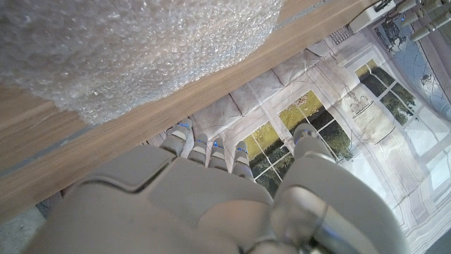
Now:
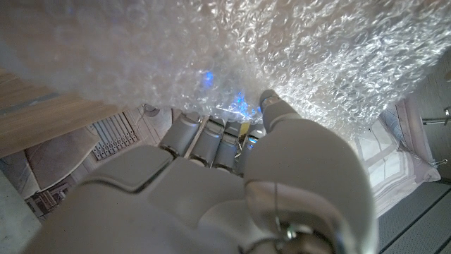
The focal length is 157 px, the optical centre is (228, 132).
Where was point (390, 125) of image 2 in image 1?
[440, 111]
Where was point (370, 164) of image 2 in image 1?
[428, 160]
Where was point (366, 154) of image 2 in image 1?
[419, 147]
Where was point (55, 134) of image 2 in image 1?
[86, 171]
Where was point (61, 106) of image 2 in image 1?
[90, 142]
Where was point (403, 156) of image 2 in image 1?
out of view
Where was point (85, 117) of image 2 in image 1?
[113, 150]
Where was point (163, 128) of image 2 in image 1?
[186, 151]
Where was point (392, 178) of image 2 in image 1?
out of view
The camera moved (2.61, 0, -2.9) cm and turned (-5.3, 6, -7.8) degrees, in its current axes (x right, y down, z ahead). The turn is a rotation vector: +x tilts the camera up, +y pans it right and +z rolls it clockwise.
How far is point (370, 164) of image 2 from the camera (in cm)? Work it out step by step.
Match in image 1: (428, 160)
Lens distortion: small
Corrected for the turn = (428, 160) rotated by (5.3, -6, 7.8) degrees = (383, 165)
Parallax in x = 383 - 370 = 13 px
Pixels from centre = 383 - 228 = 155 px
Depth = (focal length * move right - pixels from centre * move ahead) / parallax = (157 * 2.61 - 155 * (-2.9)) / 13 = (409.77 - (-449.5)) / 13 = 859.27 / 13 = 66.1 cm
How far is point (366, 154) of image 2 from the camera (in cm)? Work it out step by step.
Match in image 1: (419, 147)
Lens distortion: small
Corrected for the turn = (419, 147) rotated by (5.3, -6, 7.8) degrees = (379, 153)
Parallax in x = 379 - 366 = 13 px
Pixels from centre = 379 - 228 = 151 px
Depth = (focal length * move right - pixels from centre * move ahead) / parallax = (157 * 2.61 - 151 * (-2.9)) / 13 = (409.77 - (-437.9)) / 13 = 847.67 / 13 = 65.2 cm
